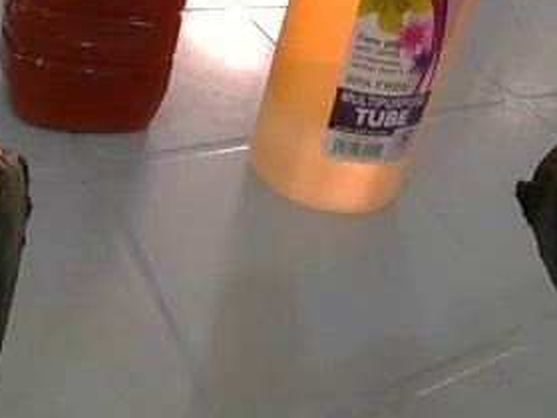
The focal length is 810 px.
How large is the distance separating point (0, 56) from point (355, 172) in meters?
0.12

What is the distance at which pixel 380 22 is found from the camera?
235 millimetres

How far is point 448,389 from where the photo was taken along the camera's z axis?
207 mm

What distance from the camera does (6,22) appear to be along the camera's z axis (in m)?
0.25

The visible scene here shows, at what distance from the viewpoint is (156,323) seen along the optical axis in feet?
0.65

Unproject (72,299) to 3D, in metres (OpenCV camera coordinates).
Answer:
(-0.051, 0.022, 0.198)

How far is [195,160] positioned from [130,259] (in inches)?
2.33

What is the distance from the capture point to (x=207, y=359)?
19.4cm

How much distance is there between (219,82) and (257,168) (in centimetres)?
6.5

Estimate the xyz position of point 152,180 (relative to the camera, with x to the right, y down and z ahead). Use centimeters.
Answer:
(-4.0, -0.9, 25.1)

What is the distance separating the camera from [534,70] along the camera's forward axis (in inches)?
16.60

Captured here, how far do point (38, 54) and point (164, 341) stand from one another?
0.359ft

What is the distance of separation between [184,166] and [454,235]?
3.56 inches

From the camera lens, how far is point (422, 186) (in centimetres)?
28.9

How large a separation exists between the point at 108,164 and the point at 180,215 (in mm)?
33

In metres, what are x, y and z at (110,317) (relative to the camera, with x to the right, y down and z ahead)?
(-0.041, 0.026, 0.196)

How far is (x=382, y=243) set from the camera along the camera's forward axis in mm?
254

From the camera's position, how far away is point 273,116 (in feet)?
0.87
